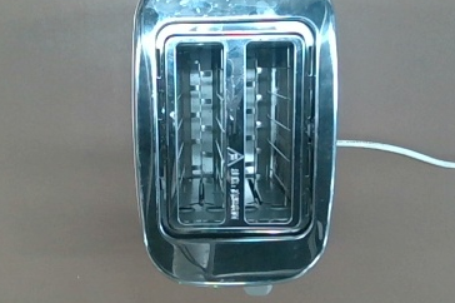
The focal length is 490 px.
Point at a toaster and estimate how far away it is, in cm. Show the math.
Position in the image: (234, 138)
Opposite edges: (134, 128), (336, 128)
Size in pixels = 336 - 134 = 202 px
Physical size ~ 15.5 cm
Distance from the camera = focal length * physical size / size in pixels = 490 * 15.5 / 202 = 37.6 cm
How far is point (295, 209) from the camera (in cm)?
39.0
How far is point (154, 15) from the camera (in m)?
0.356
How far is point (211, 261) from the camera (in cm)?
38.5
